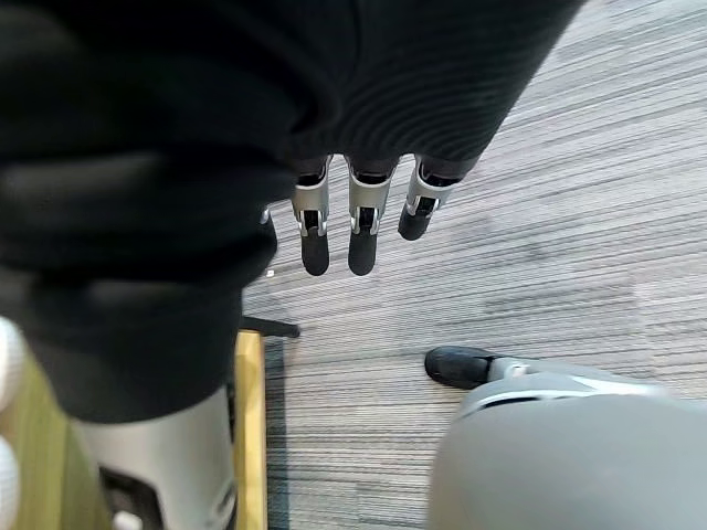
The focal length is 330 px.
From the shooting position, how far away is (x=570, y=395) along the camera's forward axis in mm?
152

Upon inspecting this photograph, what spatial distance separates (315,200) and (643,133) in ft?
2.005

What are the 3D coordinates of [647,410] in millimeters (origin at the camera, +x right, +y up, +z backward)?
(116, -50, -125)

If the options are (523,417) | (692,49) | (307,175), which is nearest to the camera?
(307,175)

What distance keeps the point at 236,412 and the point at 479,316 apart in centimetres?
44.0

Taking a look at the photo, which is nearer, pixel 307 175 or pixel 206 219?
pixel 206 219

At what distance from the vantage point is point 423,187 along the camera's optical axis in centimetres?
13.0

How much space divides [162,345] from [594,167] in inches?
25.32

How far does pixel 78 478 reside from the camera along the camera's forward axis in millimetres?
296

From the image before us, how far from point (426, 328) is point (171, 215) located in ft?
1.849

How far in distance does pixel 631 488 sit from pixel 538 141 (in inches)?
23.03

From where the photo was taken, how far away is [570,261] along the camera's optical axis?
0.499 meters

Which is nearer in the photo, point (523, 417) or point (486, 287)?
point (523, 417)

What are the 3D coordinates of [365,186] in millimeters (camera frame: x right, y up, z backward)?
(8, 34, -122)

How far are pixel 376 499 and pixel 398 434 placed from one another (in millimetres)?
114

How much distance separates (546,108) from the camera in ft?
1.824

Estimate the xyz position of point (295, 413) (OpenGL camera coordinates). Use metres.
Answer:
(-0.095, -0.264, -0.651)

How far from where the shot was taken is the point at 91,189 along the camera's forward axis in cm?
3.7

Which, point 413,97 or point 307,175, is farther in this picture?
point 307,175

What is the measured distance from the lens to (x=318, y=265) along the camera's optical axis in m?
0.170

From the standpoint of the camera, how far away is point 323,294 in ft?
2.206

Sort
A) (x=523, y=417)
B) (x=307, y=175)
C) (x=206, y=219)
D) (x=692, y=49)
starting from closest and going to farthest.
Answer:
(x=206, y=219) → (x=307, y=175) → (x=523, y=417) → (x=692, y=49)

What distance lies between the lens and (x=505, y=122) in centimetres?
58.1
